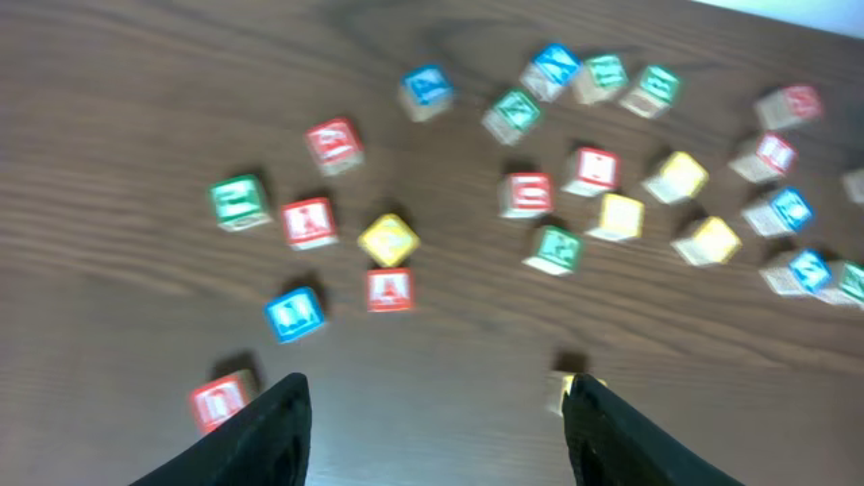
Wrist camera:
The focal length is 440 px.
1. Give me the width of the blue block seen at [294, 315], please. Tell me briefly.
It measures about 35 mm.
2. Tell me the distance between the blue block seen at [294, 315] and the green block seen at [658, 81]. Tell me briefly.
Roughly 359 mm in a straight line.
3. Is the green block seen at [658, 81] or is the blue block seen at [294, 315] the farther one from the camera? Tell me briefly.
The green block is further away.
